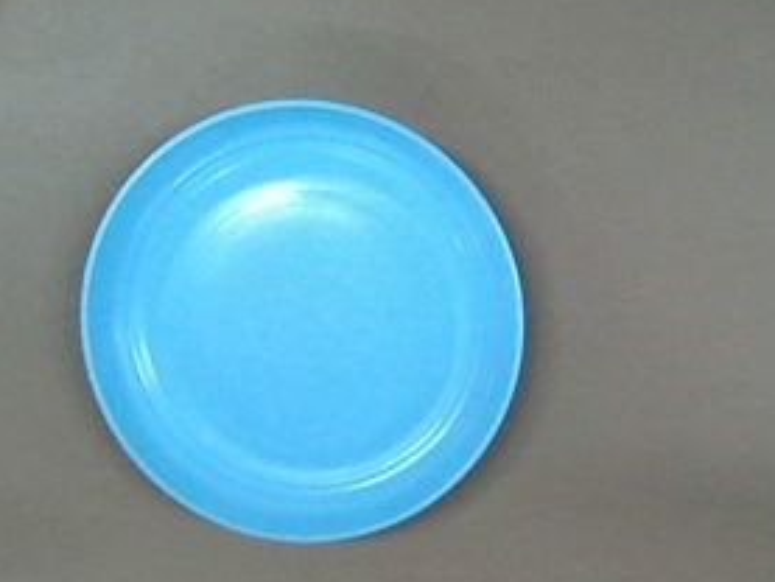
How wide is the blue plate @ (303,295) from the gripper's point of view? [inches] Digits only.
7.8
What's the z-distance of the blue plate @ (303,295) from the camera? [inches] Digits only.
19.6
